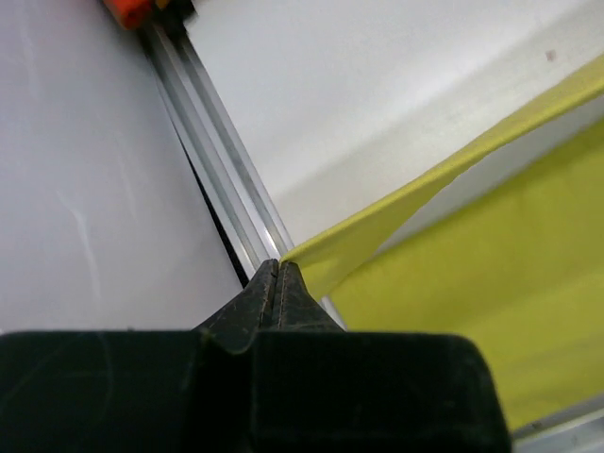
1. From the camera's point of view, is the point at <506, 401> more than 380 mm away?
no
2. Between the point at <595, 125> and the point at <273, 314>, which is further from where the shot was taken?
The point at <595, 125> is the farther one.
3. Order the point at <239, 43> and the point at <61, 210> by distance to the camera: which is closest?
The point at <61, 210> sits closer.
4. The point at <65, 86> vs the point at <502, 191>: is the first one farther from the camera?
no
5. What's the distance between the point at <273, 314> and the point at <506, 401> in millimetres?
I get 281 mm.
